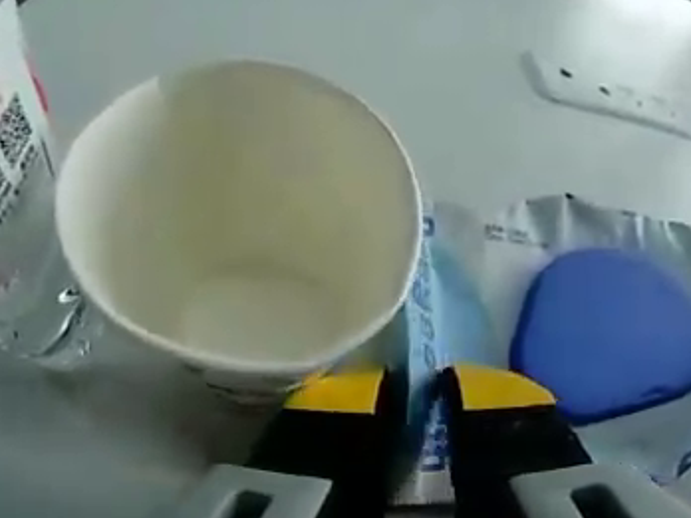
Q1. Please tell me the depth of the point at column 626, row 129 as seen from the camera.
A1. 0.233 metres.

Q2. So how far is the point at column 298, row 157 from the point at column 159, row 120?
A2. 0.036 metres.

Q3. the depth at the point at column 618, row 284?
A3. 0.148 metres.

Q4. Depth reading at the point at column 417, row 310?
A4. 0.130 metres.

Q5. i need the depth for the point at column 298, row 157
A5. 0.102 metres.

